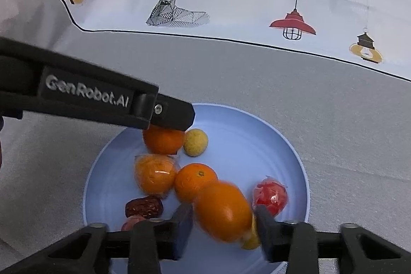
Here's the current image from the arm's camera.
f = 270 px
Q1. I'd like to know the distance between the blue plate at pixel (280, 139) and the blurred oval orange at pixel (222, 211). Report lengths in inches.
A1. 5.6 in

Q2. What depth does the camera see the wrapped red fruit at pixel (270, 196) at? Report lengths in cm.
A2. The camera is 21.6 cm from the wrapped red fruit at pixel (270, 196).

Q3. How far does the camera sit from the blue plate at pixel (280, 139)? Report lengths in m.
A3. About 0.257 m.

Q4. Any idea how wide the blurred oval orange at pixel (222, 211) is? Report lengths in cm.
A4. Just about 2.9 cm.

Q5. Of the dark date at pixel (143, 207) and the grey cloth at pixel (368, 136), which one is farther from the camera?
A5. The grey cloth, it's more distant.

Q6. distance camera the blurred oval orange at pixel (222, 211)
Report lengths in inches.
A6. It's roughly 5.3 in from the lens.

